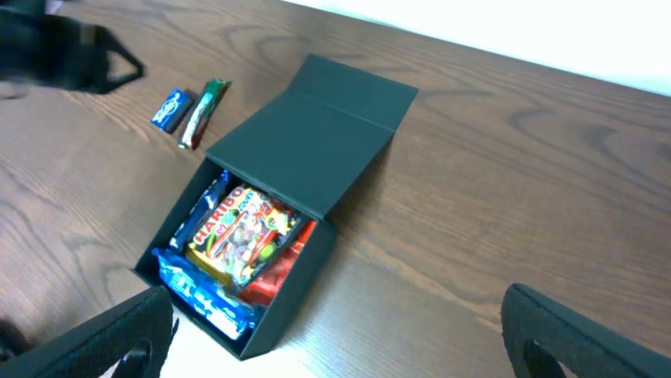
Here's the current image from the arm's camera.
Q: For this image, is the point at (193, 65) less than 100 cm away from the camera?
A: yes
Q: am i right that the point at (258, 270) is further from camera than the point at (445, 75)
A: no
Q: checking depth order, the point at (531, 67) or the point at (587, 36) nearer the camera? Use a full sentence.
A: Checking the point at (531, 67) against the point at (587, 36), the one with less depth is the point at (587, 36).
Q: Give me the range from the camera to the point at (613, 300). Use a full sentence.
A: In this image, the depth of the point at (613, 300) is roughly 36.5 cm.
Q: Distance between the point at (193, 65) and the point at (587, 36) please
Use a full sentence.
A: The point at (193, 65) and the point at (587, 36) are 62.2 cm apart.
